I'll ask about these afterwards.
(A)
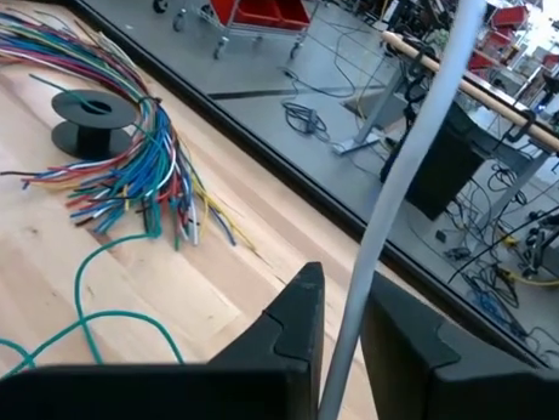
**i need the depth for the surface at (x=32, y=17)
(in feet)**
From the lens, the surface at (x=32, y=17) is about 1.7 feet away.

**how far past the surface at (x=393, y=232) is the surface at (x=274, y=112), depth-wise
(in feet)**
The distance from the camera to the surface at (x=274, y=112) exceeds that to the surface at (x=393, y=232) by 1.9 feet.

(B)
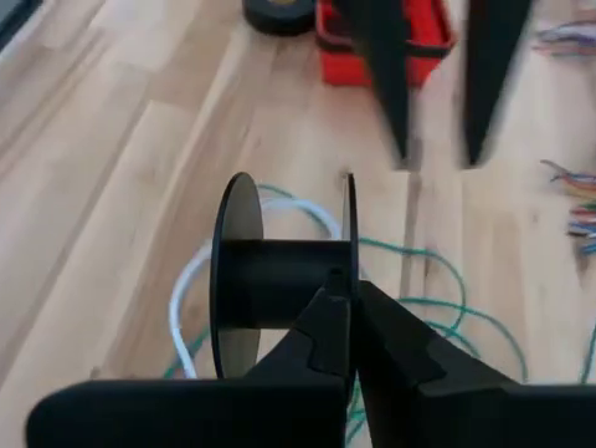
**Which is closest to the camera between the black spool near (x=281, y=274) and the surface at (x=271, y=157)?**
For the black spool near (x=281, y=274) versus the surface at (x=271, y=157), closer to the camera is the black spool near (x=281, y=274).

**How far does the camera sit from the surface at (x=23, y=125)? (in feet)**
From the lens, the surface at (x=23, y=125) is about 1.0 feet away.

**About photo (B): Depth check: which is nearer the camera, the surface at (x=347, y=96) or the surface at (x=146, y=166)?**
Of the surface at (x=347, y=96) and the surface at (x=146, y=166), the shallower in depth is the surface at (x=146, y=166).

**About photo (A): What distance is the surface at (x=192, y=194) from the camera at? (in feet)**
The camera is separated from the surface at (x=192, y=194) by 1.1 feet.

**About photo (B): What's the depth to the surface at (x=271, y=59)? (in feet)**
The depth at the surface at (x=271, y=59) is 1.2 feet.

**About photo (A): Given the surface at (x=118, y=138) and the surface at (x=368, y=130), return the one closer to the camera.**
In the comparison between the surface at (x=118, y=138) and the surface at (x=368, y=130), the closer to the camera is the surface at (x=118, y=138).

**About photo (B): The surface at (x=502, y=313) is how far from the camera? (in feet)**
From the lens, the surface at (x=502, y=313) is about 0.9 feet away.

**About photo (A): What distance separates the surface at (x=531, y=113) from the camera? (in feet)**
The distance between the lens and the surface at (x=531, y=113) is 6.2 feet.

